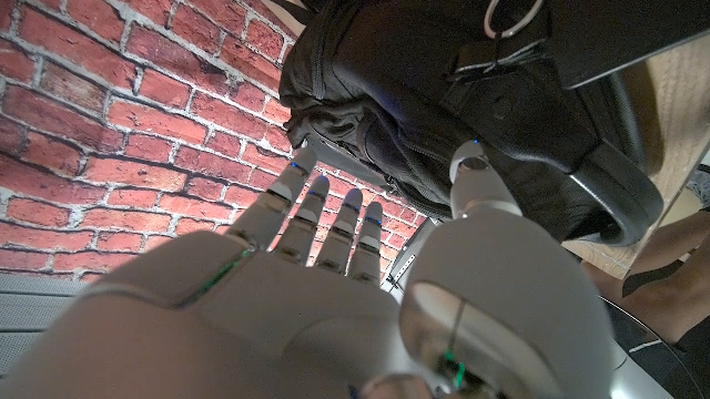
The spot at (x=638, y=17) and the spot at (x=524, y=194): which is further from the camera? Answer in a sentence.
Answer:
The spot at (x=524, y=194) is further away.
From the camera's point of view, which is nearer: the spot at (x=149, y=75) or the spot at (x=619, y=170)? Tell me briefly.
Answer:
The spot at (x=619, y=170), by the look of it.
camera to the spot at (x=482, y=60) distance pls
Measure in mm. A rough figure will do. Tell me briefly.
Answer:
Close to 126 mm.
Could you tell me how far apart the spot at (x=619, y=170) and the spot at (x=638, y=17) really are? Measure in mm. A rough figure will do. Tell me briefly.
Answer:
About 82 mm apart.
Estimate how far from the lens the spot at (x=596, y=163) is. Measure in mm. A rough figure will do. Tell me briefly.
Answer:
135 mm, roughly.
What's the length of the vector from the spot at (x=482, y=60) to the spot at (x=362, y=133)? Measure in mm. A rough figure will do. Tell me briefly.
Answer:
111 mm
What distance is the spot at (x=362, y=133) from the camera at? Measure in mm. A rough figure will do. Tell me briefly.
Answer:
Maybe 219 mm.
